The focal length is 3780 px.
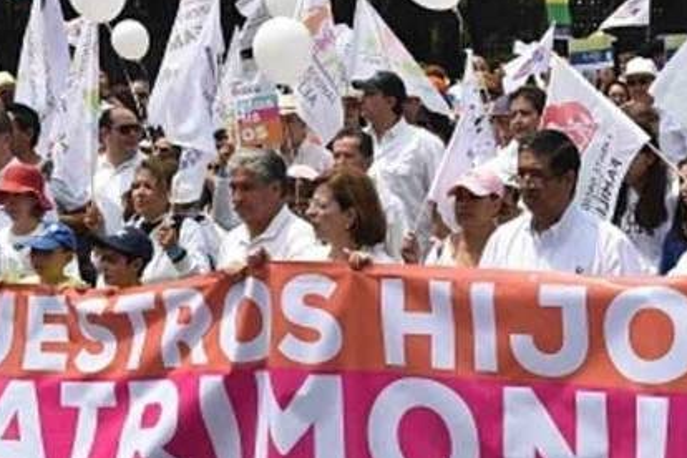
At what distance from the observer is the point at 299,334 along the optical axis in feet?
38.7

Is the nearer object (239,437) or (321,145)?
(239,437)

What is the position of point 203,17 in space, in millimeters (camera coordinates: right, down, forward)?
(-743, -1121, 20000)

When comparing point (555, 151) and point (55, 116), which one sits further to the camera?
point (55, 116)

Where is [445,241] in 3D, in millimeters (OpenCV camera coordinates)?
(399, 49, 14785)

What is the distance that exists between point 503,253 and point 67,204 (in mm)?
5661

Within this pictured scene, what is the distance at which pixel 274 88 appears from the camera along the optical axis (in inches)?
767

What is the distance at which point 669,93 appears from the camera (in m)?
14.6

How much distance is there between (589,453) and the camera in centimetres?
1079

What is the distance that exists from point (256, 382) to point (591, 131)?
2.22 meters

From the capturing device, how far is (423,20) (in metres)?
64.7

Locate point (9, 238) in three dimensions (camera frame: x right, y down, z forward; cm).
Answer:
(-135, 4, 1527)

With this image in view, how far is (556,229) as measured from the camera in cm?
1239

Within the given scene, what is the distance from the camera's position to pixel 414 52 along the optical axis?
62423mm

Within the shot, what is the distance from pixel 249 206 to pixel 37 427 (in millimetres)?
1258

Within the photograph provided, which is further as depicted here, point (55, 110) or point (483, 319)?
point (55, 110)

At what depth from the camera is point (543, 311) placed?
36.3ft

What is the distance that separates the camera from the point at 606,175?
44.3 ft

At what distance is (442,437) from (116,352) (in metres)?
1.75

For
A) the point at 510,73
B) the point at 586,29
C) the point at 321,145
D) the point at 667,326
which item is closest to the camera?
the point at 667,326

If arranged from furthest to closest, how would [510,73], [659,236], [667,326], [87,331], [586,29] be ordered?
[586,29] → [510,73] → [659,236] → [87,331] → [667,326]

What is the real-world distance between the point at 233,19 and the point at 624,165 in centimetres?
4987

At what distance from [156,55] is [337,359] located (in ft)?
140
